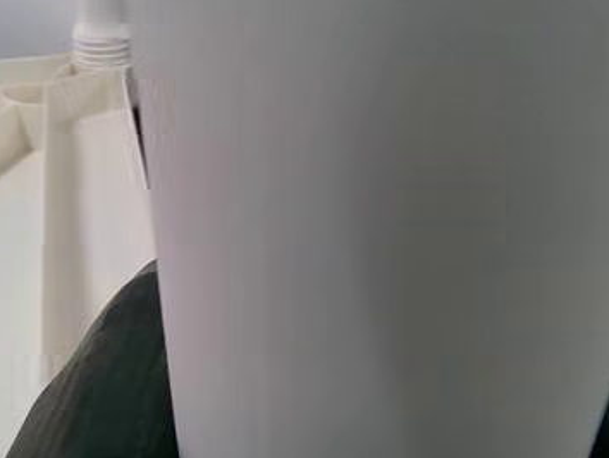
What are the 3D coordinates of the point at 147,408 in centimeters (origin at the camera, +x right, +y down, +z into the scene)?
(-1.4, 1.5, 6.0)

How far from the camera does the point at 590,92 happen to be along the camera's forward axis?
1.91 inches

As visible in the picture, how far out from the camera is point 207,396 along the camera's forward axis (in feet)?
0.181

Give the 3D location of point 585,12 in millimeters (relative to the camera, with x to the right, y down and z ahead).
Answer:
(18, -14, 46)

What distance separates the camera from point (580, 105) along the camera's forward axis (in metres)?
0.049

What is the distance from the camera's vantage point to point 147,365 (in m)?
0.064

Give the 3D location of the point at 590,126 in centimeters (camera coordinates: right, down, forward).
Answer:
(2.0, -0.7, 5.0)

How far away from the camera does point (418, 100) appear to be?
47 millimetres

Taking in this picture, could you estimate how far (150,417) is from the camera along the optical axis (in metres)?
0.060

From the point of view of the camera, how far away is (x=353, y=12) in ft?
0.148

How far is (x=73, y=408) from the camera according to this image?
6.0 centimetres

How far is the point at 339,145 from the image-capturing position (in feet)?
0.162
